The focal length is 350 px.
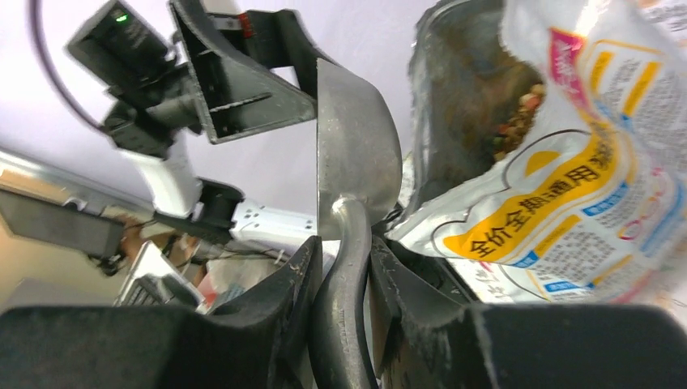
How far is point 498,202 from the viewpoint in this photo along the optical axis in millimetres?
235

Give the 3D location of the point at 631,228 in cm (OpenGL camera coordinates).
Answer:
(19.5, -2.1, -23.8)

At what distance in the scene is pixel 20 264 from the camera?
1871 mm

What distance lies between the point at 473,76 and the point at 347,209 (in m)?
0.280

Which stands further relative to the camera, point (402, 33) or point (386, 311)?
point (402, 33)

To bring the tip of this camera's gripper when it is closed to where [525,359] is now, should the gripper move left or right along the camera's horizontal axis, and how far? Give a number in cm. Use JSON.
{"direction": "right", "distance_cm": 1.7}

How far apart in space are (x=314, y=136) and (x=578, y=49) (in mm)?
624

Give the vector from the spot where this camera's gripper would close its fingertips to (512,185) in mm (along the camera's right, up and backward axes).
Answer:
(103, 26, -66)

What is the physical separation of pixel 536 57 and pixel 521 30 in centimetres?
2.2

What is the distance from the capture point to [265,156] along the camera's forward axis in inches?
32.24

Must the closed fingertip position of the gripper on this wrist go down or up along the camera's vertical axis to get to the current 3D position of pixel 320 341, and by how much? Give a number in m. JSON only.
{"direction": "down", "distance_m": 0.020}

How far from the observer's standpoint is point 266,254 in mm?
936

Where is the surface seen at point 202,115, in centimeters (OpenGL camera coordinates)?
(-10.4, 6.0, -25.3)

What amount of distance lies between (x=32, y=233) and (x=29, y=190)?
3.73 inches

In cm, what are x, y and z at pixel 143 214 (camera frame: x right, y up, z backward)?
(-45.8, -3.6, -78.4)

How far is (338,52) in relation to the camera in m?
0.758

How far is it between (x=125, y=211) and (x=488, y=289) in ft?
2.479

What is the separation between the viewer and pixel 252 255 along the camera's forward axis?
0.938m

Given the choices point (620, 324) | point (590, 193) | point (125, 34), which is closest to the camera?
point (620, 324)

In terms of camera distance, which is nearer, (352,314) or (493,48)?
(352,314)

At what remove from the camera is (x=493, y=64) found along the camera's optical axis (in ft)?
1.164

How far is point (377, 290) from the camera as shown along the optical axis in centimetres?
9.9

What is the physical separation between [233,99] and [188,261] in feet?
2.330

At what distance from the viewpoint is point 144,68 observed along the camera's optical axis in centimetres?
30.6

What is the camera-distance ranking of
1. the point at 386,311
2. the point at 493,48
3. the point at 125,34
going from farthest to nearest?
the point at 493,48 > the point at 125,34 > the point at 386,311

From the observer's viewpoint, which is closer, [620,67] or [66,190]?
[620,67]

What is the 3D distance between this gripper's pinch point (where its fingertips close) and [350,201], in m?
0.017
